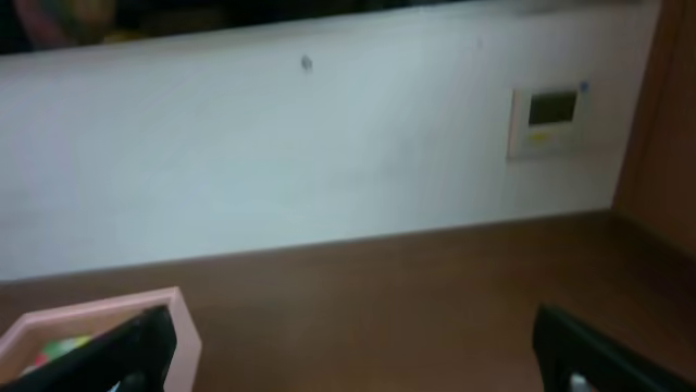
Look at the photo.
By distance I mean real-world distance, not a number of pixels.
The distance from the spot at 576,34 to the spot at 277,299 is 25 inches.
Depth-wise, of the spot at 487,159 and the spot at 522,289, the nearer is the spot at 522,289.
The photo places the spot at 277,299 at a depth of 22 inches.
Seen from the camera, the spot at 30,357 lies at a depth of 17 inches.
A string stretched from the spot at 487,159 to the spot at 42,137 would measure 30 inches.
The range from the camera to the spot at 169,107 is 23 inches.
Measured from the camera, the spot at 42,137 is 23 inches away.
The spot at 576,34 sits 22 inches from the camera.
